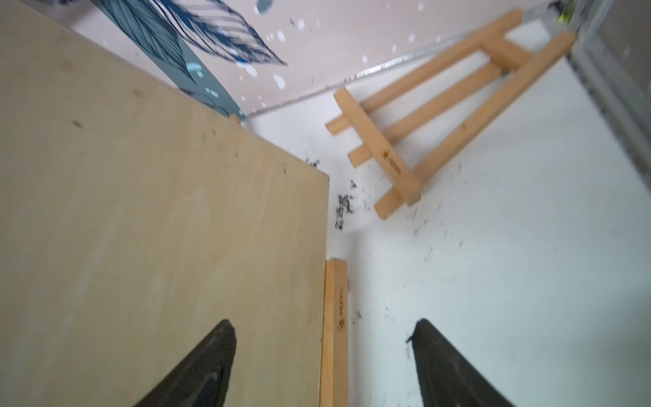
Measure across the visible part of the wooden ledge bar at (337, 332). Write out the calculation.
Real size ~ 2.5 cm
Opposite edges: (322, 332), (348, 332)
Apparent size = 348 - 322 = 26 px
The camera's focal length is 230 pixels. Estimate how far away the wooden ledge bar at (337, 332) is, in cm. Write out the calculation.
Depth = focal length * real size / apparent size = 230 * 2.5 / 26 = 22.1 cm
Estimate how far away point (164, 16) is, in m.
0.358
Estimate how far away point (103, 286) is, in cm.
12.0
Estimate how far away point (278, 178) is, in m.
0.219
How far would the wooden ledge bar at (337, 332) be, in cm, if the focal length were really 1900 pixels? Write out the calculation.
Depth = focal length * real size / apparent size = 1900 * 2.5 / 26 = 182.7 cm
